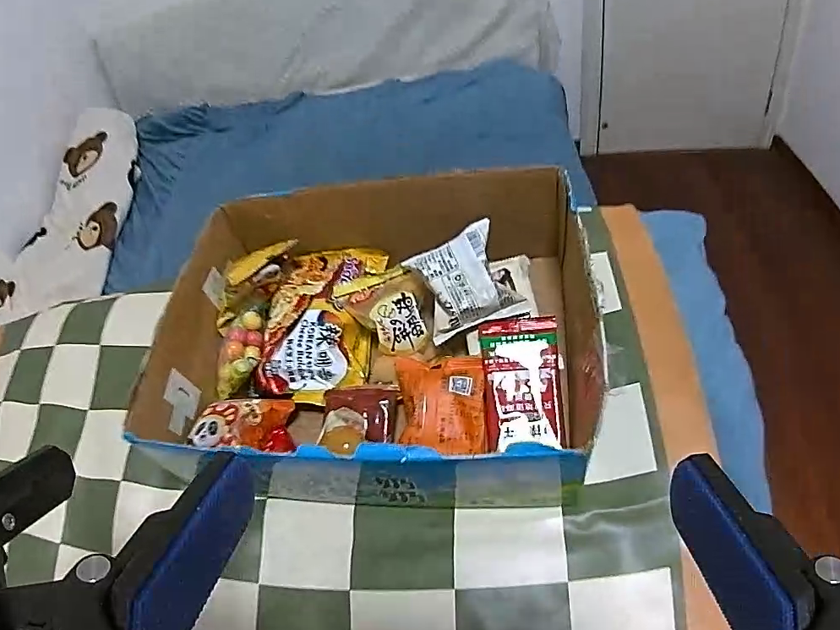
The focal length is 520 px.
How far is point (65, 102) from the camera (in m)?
1.198
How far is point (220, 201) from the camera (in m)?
1.216
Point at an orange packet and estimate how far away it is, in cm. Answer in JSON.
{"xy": [441, 400], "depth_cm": 36.6}
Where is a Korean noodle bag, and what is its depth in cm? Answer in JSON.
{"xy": [313, 353], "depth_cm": 41.0}
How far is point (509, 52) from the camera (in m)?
1.500
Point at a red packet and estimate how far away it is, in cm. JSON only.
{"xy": [521, 383], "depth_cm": 37.2}
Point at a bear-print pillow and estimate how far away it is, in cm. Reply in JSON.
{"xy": [76, 210], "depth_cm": 111.7}
